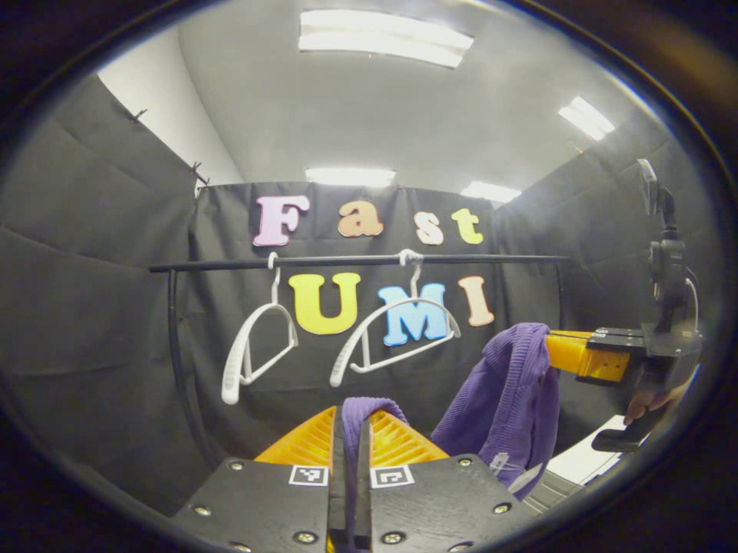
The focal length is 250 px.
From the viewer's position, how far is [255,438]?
752 millimetres

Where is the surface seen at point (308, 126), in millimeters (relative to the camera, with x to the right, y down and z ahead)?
(-620, -1912, 2201)

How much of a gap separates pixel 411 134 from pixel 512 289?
7.433 ft

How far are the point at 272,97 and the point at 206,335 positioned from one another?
2.484m

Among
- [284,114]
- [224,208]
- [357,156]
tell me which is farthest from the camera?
[357,156]

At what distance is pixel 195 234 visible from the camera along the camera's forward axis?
102.1 centimetres

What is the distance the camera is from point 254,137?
2181mm

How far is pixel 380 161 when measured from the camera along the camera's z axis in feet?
9.409

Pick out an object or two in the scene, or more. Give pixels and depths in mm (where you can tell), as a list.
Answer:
- black rail (352, 262): 421 mm
- purple knit garment (506, 399)

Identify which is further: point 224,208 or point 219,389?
point 224,208

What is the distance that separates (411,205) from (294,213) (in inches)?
24.42

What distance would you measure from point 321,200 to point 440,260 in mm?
953

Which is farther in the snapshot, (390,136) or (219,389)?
(390,136)

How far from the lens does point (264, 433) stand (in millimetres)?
769

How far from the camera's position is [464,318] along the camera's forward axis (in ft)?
3.451

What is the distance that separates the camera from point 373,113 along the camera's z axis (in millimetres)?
2031

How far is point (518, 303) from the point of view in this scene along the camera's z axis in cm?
105.6

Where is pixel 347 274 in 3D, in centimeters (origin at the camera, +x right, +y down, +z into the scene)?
(-9.2, -1.0, 107.0)
